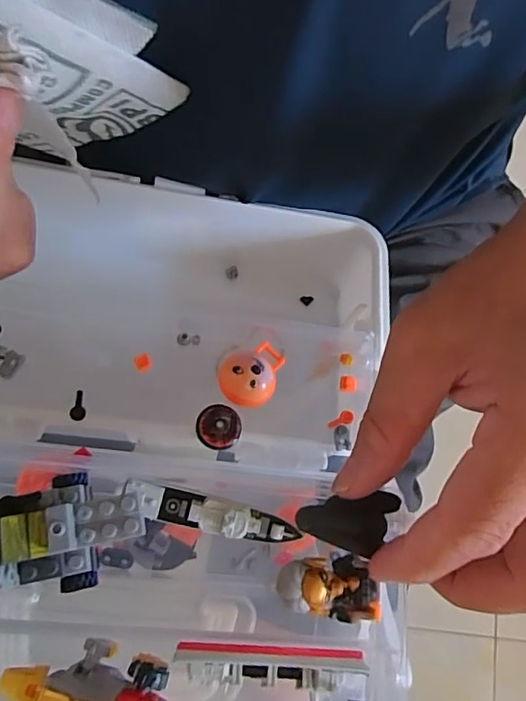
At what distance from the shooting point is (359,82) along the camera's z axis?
8.90 inches

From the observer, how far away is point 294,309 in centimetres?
39.9

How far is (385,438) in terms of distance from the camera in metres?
0.200

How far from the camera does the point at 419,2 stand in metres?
0.193

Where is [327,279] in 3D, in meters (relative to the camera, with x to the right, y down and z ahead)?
(0.048, -0.053, 0.398)

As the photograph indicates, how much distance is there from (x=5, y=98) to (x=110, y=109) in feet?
0.304

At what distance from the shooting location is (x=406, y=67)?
0.722ft

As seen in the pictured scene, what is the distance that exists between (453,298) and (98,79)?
180 mm

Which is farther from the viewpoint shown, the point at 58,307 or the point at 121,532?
the point at 58,307

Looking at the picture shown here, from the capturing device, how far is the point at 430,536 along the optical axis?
7.10 inches

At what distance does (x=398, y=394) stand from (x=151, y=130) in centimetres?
19.4

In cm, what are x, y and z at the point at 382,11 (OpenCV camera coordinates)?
(4.3, -12.3, 19.5)

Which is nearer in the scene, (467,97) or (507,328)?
(507,328)

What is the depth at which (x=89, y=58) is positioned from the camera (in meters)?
0.226

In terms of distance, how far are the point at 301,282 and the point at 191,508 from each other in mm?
218

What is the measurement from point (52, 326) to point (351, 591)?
237 mm

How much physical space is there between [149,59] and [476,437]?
0.210m

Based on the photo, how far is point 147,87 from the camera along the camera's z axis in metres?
0.252

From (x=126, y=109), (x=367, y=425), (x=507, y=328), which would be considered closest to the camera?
(x=507, y=328)

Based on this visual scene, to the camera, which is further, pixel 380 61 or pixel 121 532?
pixel 380 61

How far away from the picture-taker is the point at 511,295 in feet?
0.592

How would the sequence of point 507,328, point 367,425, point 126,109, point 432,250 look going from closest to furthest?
1. point 507,328
2. point 367,425
3. point 126,109
4. point 432,250

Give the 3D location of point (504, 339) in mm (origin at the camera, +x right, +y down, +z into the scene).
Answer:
(78, -4, 174)
